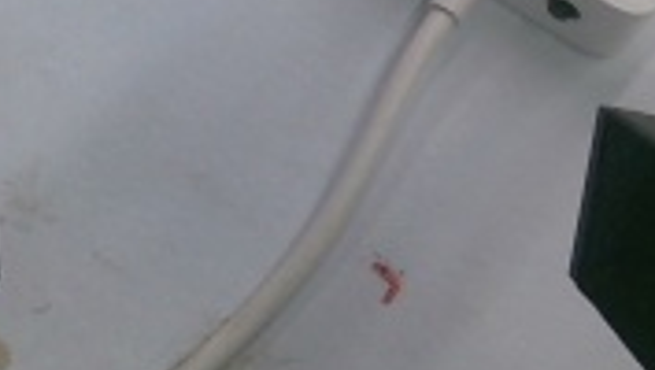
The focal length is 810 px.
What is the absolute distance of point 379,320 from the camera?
21.5cm

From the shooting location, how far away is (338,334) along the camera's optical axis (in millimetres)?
214

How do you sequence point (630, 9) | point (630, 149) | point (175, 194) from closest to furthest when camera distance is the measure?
point (630, 149) → point (630, 9) → point (175, 194)

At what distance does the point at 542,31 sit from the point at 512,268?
0.215 feet

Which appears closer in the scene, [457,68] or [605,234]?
[605,234]

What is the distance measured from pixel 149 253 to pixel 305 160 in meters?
0.050

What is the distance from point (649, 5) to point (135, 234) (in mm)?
143

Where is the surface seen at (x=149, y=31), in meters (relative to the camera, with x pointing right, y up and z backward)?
(-0.053, 0.045, -0.231)

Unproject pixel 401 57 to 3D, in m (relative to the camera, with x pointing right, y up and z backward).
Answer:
(0.019, 0.034, -0.219)

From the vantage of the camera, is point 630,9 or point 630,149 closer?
point 630,149

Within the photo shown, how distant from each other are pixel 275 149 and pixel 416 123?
39 millimetres

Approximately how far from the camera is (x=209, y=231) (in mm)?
220

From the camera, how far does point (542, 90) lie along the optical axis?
0.740ft

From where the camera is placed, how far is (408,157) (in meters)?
0.223

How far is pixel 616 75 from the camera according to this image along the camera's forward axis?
226 mm

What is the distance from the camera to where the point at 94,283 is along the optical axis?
218mm

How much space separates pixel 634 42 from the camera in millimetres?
228

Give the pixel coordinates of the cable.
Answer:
(320,242)
